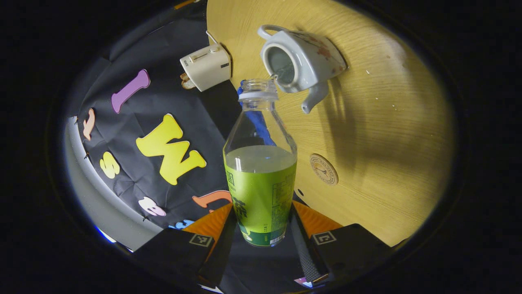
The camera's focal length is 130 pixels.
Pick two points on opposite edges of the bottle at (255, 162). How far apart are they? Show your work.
Physical size ≈ 5.2 cm
Edge pixels: (224, 162), (296, 162)
Apparent size = 296 − 224 = 72 px
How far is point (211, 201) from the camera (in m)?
0.674
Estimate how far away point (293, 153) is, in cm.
9.2
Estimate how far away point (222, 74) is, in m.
0.391
